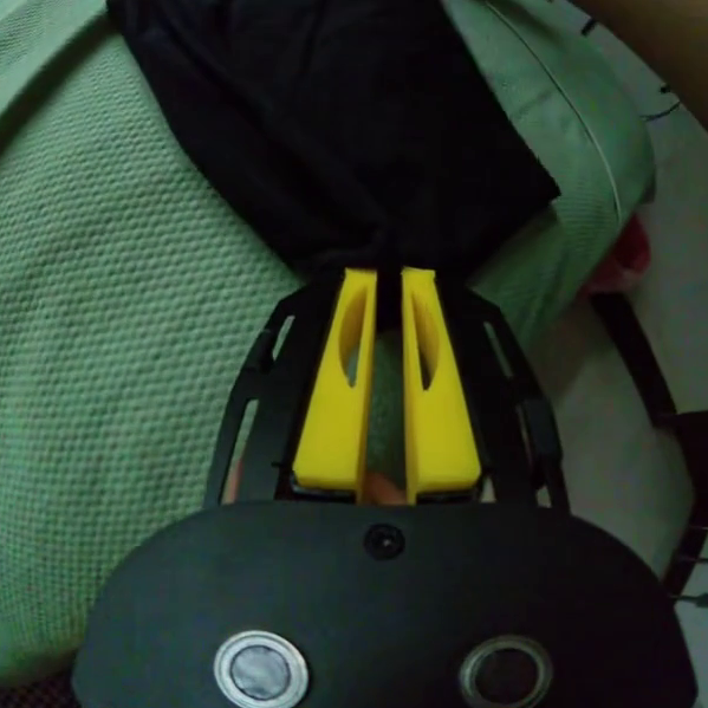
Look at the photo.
Checking: how far is point (239, 111) from my camera right now in cm?
It's 22.2 centimeters away.
Is point (186, 284) less than 50 centimeters away from where the picture was taken? Reply YES or NO.
YES.
Please report the distance between the lens and point (154, 235). (Unit: cm)
Depth: 21.5 centimeters.
